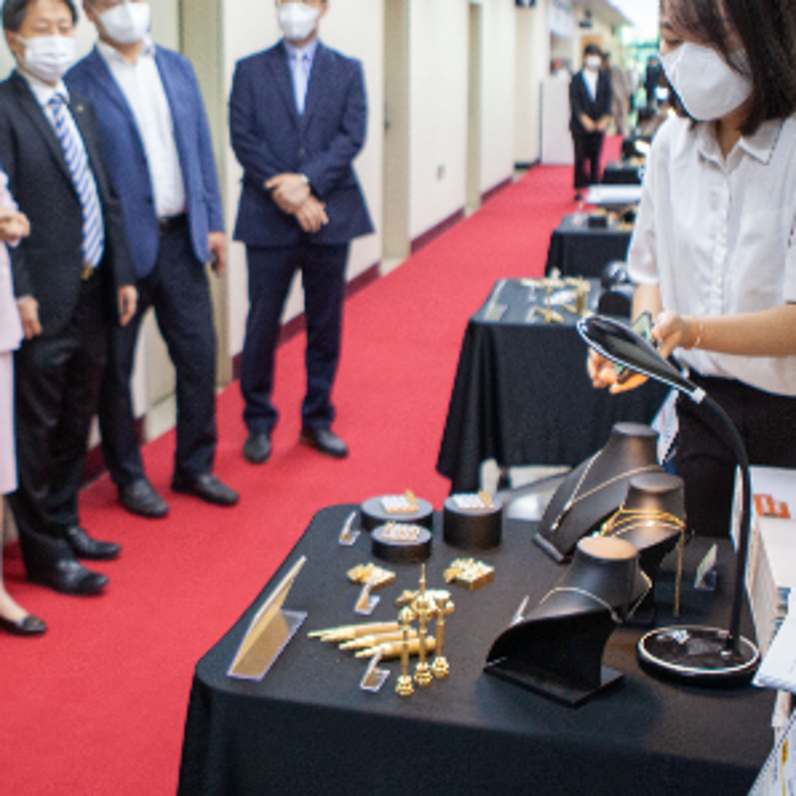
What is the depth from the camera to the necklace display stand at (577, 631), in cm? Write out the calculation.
Edges: (606, 536), (543, 695)
Real size across the view ≈ 19.2 cm
Apparent size = √((606 − 543)² + (695 − 536)²) = 171 px
Focal length ≈ 1170 px
Distance = focal length × real size ÷ apparent size = 1170 × 19.2 ÷ 171 = 131.4 cm
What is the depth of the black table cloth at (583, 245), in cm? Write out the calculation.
Edges: (548, 244), (629, 244)
Real size across the view ≈ 34.9 cm
Apparent size = 629 − 548 = 81 px
Distance = focal length × real size ÷ apparent size = 1170 × 34.9 ÷ 81 = 504.1 cm
